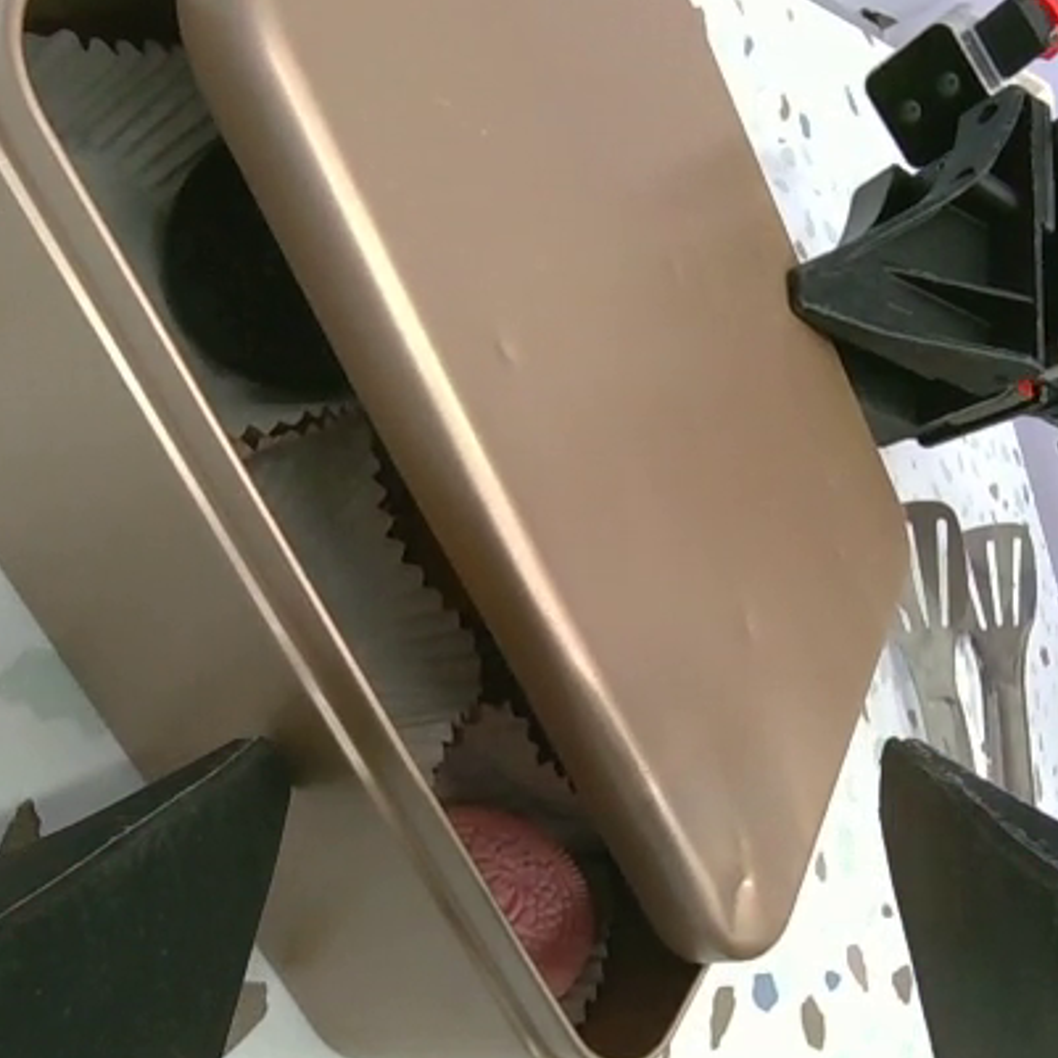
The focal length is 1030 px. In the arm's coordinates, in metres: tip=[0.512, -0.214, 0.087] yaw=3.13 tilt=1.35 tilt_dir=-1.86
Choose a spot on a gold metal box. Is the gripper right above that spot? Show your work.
Gold metal box: at (64, 476)
Spot straight below the gripper: (577, 758)
Error right in the picture ≈ -0.060 m
Error up in the picture ≈ 0.033 m
Picture right, in the arm's axes = (cos(yaw), sin(yaw)) = (cos(3.13), sin(3.13)) = (-1.000, 0.012)
Picture up, in the arm's axes = (-sin(yaw), cos(yaw)) = (-0.012, -1.000)
Move = error right × picture right + error up × picture up = -0.060 × (-1.000, 0.012) + 0.033 × (-0.012, -1.000) = (0.060, -0.034) m
Target = tip + move = (0.512, -0.214) + (0.060, -0.034) = (0.572, -0.248) m
Length of the move = √(0.060² + (-0.034)²) = 0.069 m
Lined up (within 0.02 m)? 0.069 ≥ 0.02, so no
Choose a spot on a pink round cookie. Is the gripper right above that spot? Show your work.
Pink round cookie: at (521, 877)
Spot straight below the gripper: (577, 758)
Error right in the picture ≈ 0.016 m (measured in the arm's xy plane; from this camera angle, the point appears left of the landing spot)
Error up in the picture ≈ -0.014 m
Picture right, in the arm's axes = (cos(yaw), sin(yaw)) = (cos(3.13), sin(3.13)) = (-1.000, 0.012)
Picture up, in the arm's axes = (-sin(yaw), cos(yaw)) = (-0.012, -1.000)
Move = error right × picture right + error up × picture up = 0.016 × (-1.000, 0.012) + (-0.014) × (-0.012, -1.000) = (-0.016, 0.014) m
Target = tip + move = (0.512, -0.214) + (-0.016, 0.014) = (0.496, -0.200) m
Length of the move = √((-0.016)² + 0.014²) = 0.021 m
Lined up (within 0.02 m)? 0.021 ≥ 0.02, so no
